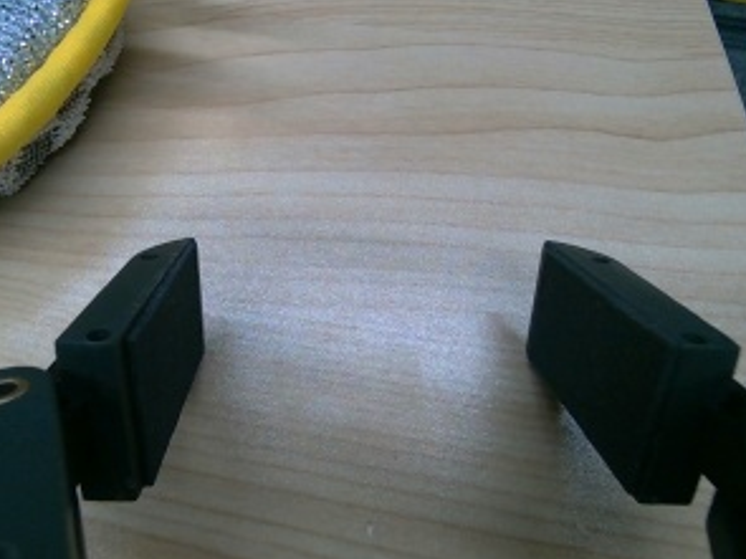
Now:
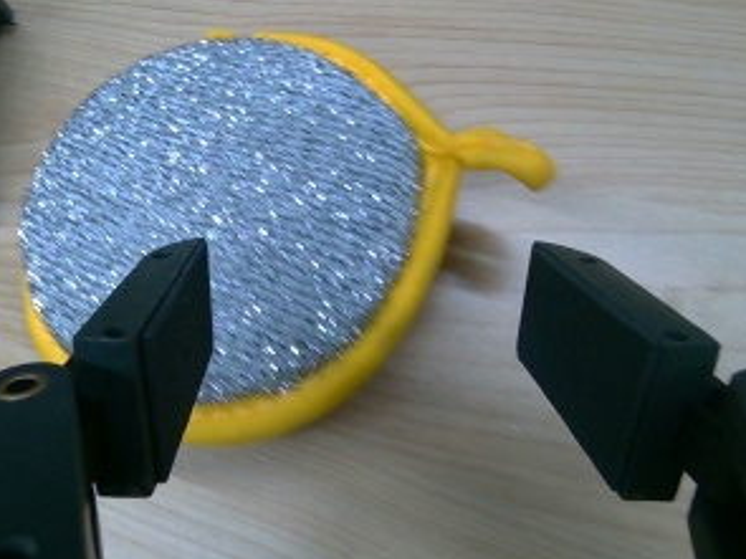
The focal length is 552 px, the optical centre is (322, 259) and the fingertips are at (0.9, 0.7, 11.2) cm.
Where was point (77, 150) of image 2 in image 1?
out of view
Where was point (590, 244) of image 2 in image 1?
[308, 62]
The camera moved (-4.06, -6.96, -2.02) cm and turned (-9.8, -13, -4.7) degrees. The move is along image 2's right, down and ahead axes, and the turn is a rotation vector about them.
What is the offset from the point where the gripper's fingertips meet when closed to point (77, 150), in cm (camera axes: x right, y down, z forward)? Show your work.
In image 1: out of view, so can't triangulate
Depth ~ 15.1 cm
Right of the camera = (x - centre x) * depth / focal length = (77 - 322) * 15.1 / 552 = -6.7 cm
Down from the camera = (y - centre y) * depth / focal length = (150 - 259) * 15.1 / 552 = -3.0 cm
From the fingertips = (right, down, depth) - fingertips = (-6.7, -3.0, 15.1) - (0.9, 0.7, 11.2) = (-7.6, -3.7, 3.9) cm
Between the fingers? no
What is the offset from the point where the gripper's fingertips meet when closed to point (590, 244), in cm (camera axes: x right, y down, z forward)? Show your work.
In image 1: (308, 62)
Lens distortion: small
Without the rotation = (308, 62) rotated by (9.8, 13, 4.7) degrees = (461, -55)
Shift in y = -55 - 244 = -299 px
Pixels from centre = -55 - 259 = -314 px
Depth = (focal length * move down - pixels from centre * move ahead) / shift = (552 * (-6.96) - (-314) * (-2.02)) / (-299) = (-3841.92 - 634.28) / (-299) = -4476.2 / (-299) = 15.0 cm
Right of the camera = (x - centre x) * depth / focal length = (590 - 322) * 15.0 / 552 = 7.3 cm
Down from the camera = (y - centre y) * depth / focal length = (244 - 259) * 15.0 / 552 = -0.4 cm
From the fingertips = (right, down, depth) - fingertips = (7.3, -0.4, 15.0) - (0.9, 0.7, 11.2) = (6.4, -1.1, 3.8) cm
Between the fingers? no
